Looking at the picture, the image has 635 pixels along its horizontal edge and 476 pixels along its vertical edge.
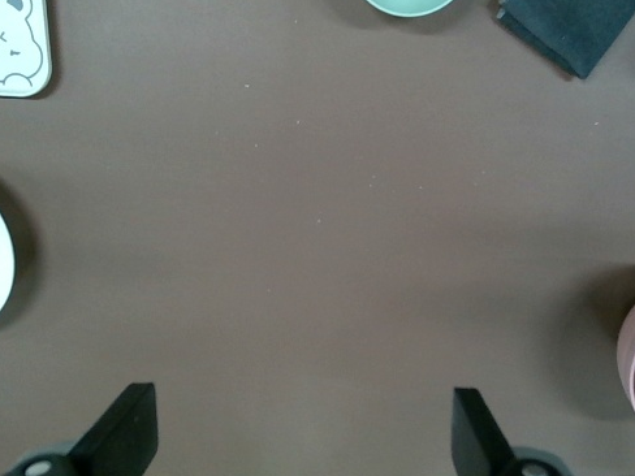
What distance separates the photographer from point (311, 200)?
1.836ft

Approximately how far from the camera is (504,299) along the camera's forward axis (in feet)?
1.886

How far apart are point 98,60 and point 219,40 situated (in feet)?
0.433

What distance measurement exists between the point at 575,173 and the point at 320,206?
28.0 centimetres

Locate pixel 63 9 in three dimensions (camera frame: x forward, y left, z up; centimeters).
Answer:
(52.2, 26.4, 23.8)

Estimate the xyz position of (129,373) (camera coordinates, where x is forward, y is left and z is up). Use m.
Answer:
(0.639, 0.232, -0.167)

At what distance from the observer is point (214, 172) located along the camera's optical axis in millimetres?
559

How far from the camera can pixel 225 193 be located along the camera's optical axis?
56.5 cm

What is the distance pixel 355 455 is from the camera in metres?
0.648

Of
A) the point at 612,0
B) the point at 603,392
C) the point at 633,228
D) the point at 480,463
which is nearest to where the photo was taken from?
the point at 480,463

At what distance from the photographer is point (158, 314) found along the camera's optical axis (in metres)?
0.613

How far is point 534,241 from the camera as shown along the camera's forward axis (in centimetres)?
55.3

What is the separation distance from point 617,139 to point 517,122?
0.359 feet

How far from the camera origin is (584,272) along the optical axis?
55.8 centimetres

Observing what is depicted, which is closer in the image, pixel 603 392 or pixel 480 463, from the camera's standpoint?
pixel 480 463

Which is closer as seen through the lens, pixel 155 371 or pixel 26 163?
pixel 26 163

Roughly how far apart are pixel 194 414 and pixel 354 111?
1.385 feet

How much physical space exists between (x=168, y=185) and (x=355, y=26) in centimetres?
26.6

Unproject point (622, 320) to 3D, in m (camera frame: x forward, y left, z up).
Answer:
(0.571, -0.356, -0.096)

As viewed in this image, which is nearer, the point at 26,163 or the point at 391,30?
the point at 391,30

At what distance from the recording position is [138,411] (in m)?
0.141

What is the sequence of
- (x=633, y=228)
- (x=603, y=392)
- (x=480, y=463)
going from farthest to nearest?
(x=603, y=392)
(x=633, y=228)
(x=480, y=463)

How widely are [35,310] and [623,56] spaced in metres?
0.721
